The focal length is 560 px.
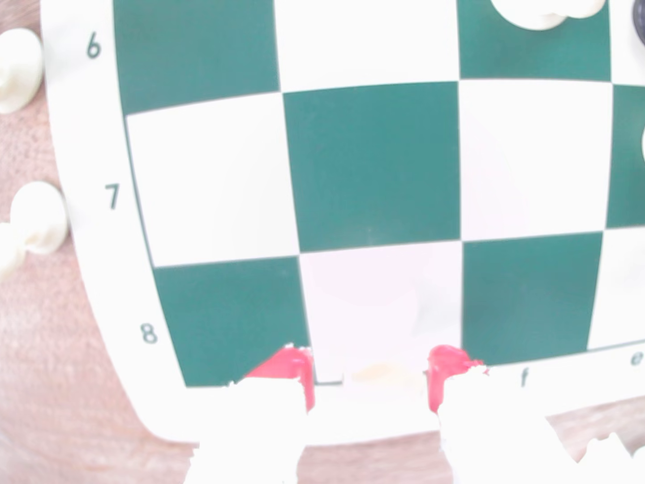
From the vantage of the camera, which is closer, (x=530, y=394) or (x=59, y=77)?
(x=59, y=77)

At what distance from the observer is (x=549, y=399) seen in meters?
0.142

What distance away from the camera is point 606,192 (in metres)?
0.118

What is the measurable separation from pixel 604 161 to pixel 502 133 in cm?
2.7

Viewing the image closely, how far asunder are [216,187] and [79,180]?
36 mm

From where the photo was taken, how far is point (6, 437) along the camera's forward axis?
0.160 meters

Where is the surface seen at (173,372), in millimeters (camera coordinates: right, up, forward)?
(-41, -35, 141)

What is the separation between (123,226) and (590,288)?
11.7 centimetres

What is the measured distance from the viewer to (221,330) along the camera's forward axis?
135mm

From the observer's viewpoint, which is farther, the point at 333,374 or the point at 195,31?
the point at 333,374

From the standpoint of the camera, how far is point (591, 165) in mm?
115

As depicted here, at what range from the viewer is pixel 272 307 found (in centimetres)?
13.2

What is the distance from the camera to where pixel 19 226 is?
0.365ft

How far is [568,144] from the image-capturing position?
0.373 ft

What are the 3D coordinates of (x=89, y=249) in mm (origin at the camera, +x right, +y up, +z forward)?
(-59, -2, 127)

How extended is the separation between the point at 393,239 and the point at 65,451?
135 mm

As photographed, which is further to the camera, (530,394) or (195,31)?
(530,394)

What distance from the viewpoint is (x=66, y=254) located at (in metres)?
0.128

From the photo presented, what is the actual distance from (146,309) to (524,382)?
103 millimetres

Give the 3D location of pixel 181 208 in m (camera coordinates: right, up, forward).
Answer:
(-0.033, 0.008, 0.122)

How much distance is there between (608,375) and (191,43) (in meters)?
0.141
